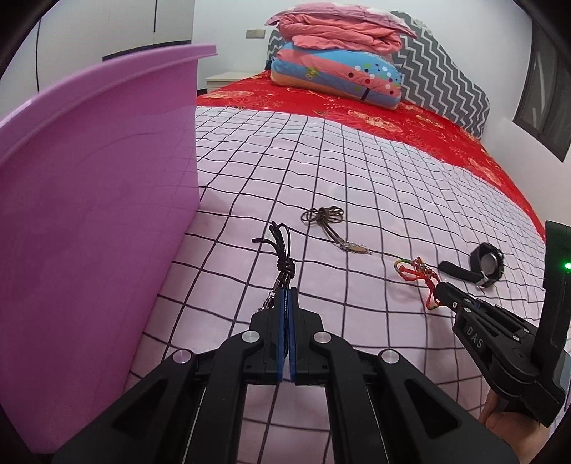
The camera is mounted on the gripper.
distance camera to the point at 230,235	23 cm
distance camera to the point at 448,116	115 cm
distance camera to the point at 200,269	20 cm
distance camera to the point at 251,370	6 cm
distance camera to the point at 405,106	111 cm
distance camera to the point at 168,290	18 cm
